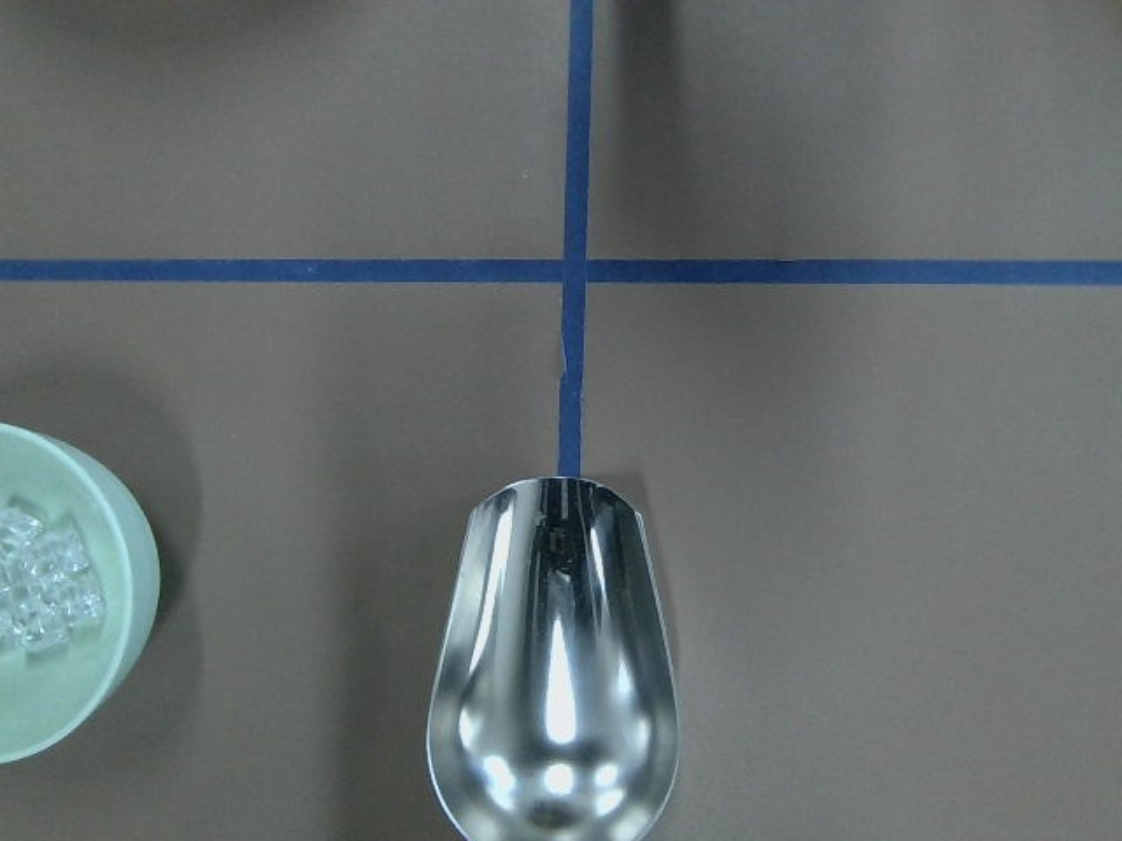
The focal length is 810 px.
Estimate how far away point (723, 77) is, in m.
0.348
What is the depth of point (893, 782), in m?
0.340
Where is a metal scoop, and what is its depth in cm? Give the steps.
Location: (553, 666)
Edges: (440, 659), (670, 659)
Size in the image = 670 - 440 = 230 px
Physical size ≈ 9.3 cm
Depth = focal length · physical size / size in the image = 810 · 9.3 / 230 = 32.8 cm
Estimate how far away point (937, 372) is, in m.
0.339
